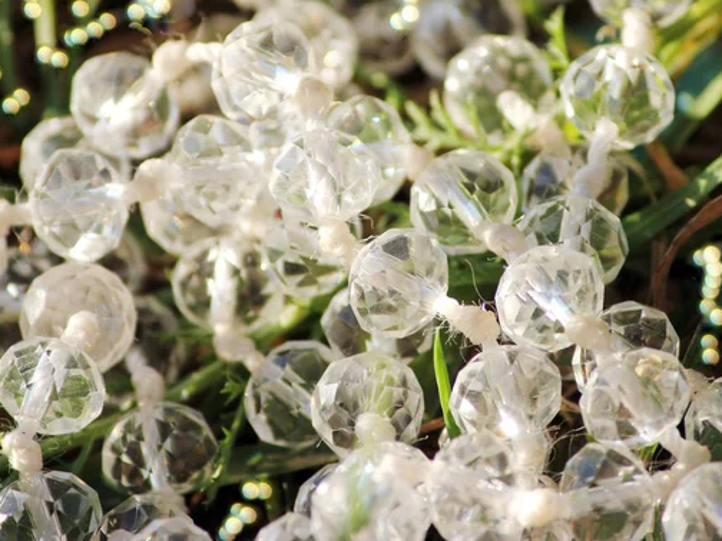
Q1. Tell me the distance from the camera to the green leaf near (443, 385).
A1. about 14.3 centimeters

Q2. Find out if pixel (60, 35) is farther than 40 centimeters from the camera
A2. nope

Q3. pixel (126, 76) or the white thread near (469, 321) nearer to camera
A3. the white thread near (469, 321)

